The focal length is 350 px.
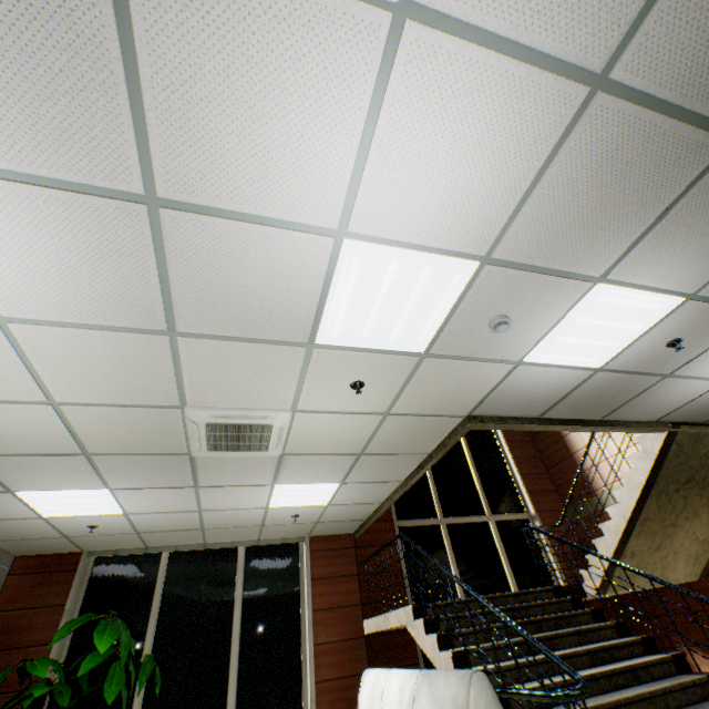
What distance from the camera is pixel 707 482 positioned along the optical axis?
18.7 ft

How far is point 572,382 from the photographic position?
12.5ft

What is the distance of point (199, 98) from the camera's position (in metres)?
1.51

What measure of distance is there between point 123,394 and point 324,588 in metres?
5.94

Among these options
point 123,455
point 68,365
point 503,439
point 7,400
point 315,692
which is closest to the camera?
point 68,365

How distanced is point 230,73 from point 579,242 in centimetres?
224

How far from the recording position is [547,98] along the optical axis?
5.50 ft

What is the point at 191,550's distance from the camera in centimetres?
691

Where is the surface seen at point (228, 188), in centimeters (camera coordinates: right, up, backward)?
(-64, 85, -181)

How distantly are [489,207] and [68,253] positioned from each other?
240cm

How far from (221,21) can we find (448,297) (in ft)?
6.32

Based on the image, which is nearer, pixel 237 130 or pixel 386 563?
pixel 237 130

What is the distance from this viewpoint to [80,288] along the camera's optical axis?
2.16m

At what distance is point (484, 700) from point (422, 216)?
3.88 m

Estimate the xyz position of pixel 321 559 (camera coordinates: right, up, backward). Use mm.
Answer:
(-668, -4198, -7242)

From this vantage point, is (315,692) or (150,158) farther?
(315,692)

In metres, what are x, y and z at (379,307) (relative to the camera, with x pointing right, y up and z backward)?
(0.18, 0.34, -2.59)

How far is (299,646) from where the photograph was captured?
6418 millimetres

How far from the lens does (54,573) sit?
6035 millimetres

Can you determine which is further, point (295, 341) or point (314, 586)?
point (314, 586)

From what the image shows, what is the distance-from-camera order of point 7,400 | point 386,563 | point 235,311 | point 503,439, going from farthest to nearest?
point 503,439 > point 386,563 > point 7,400 > point 235,311

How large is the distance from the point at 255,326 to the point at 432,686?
4069 millimetres

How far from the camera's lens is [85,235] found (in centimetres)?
191
